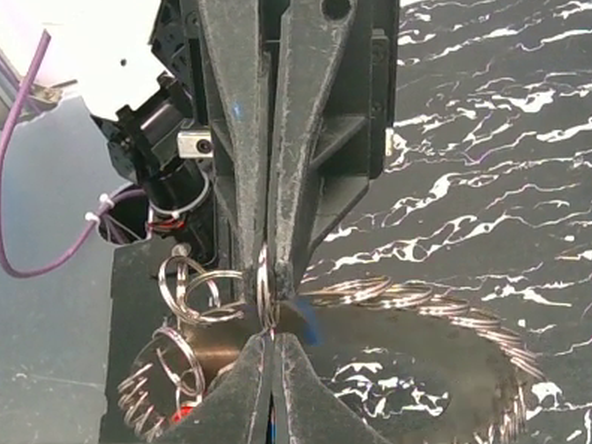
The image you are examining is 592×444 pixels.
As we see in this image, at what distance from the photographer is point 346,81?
185 mm

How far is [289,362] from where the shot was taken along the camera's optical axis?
4.69 inches

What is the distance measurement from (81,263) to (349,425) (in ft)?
1.88

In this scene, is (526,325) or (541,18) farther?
(541,18)

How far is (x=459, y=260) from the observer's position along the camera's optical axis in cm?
49.5

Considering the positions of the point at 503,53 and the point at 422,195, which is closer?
the point at 422,195

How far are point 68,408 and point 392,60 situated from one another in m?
0.43

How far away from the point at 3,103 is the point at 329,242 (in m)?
0.58

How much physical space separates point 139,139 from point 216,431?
1.481ft

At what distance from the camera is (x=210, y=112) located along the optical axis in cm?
19.4

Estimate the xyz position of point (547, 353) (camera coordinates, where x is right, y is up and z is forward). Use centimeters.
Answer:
(18.4, -9.6, 42.5)

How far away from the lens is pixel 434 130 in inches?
23.79

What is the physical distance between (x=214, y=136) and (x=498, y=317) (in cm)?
33.1

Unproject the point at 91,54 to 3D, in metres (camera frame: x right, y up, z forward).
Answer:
(-0.160, 0.130, 0.465)

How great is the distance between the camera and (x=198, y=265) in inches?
21.25

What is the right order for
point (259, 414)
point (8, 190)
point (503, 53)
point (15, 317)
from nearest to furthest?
point (259, 414), point (15, 317), point (503, 53), point (8, 190)

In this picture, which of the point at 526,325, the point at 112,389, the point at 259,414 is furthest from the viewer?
the point at 112,389

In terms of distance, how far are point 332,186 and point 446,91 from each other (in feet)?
1.58

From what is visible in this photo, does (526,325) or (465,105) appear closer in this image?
(526,325)

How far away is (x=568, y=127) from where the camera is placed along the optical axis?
563mm

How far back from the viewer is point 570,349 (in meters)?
0.42

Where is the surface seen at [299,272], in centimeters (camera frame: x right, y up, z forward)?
(0.1, -1.4, 15.5)

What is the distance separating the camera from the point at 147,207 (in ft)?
2.10
